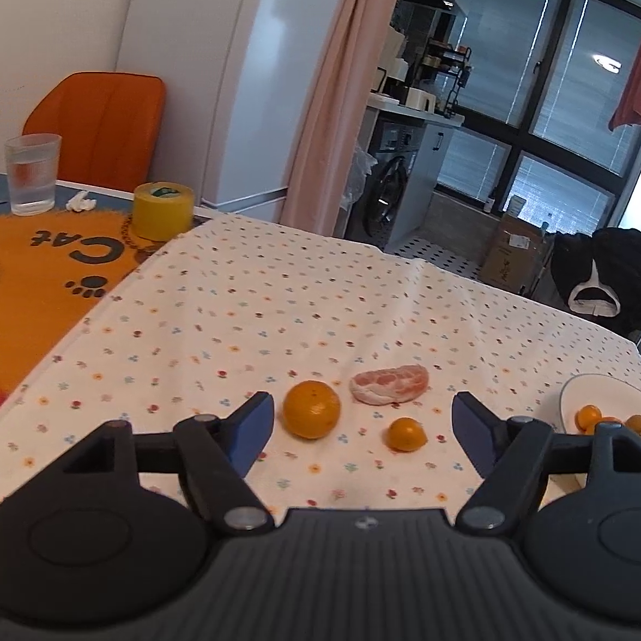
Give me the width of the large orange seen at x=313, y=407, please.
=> about 3.8 cm
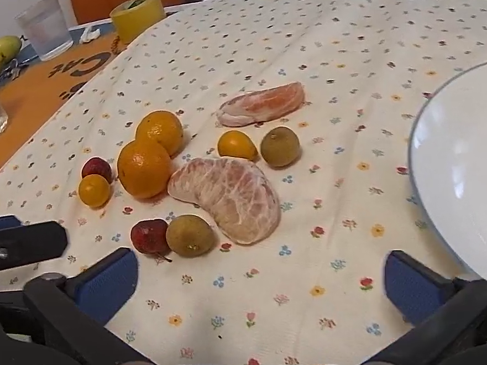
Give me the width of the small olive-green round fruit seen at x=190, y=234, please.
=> about 2.7 cm
